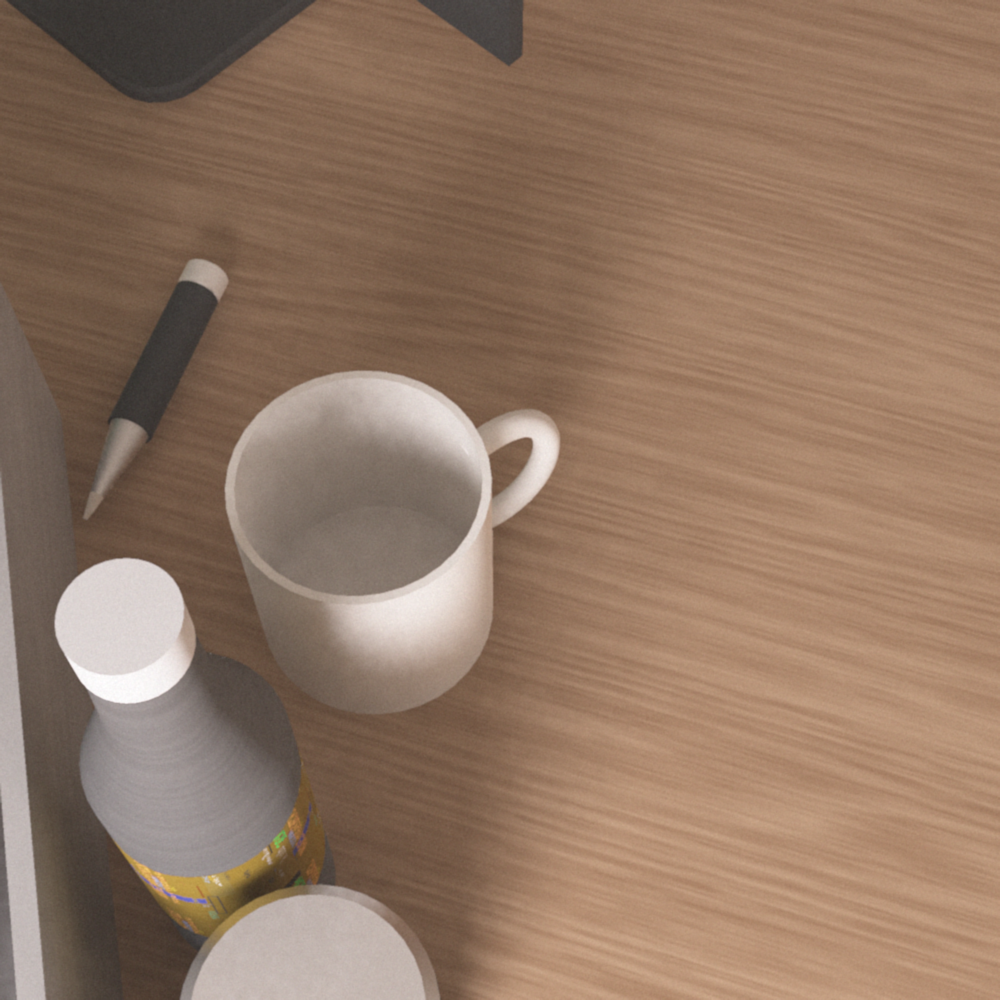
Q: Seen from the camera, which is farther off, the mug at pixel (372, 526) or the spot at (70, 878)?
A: mug at pixel (372, 526)
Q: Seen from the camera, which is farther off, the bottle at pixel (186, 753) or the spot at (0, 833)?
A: spot at (0, 833)
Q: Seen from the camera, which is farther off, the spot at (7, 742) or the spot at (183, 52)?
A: spot at (183, 52)
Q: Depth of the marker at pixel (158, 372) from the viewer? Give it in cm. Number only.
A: 67.4
